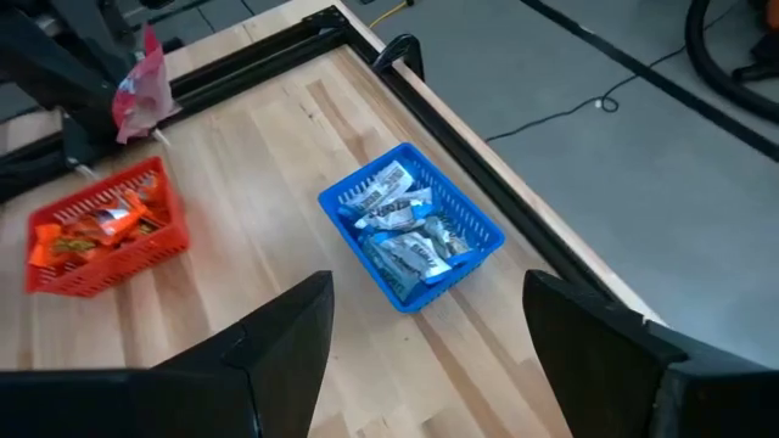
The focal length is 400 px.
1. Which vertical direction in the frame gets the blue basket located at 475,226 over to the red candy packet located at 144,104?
Up.
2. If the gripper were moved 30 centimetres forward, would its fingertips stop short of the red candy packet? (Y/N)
N.
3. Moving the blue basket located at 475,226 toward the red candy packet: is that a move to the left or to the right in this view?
Left.
